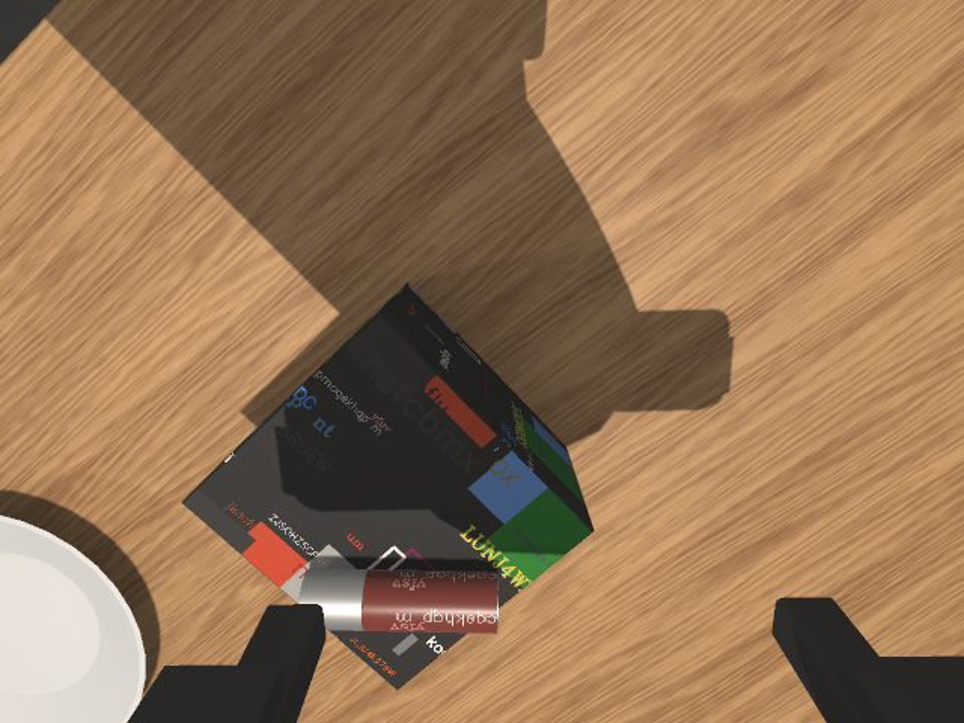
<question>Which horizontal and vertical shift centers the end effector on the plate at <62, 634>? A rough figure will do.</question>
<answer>25 centimeters left, then 14 centimeters down</answer>
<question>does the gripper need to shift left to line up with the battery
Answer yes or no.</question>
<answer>Yes</answer>
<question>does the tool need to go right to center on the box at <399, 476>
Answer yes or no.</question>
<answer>No</answer>
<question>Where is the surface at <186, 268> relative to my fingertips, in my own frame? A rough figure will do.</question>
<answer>16 centimeters left, then 6 centimeters up, then 17 centimeters forward</answer>
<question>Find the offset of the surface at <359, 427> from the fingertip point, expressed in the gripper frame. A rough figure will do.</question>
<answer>6 centimeters left, then 2 centimeters up, then 8 centimeters forward</answer>
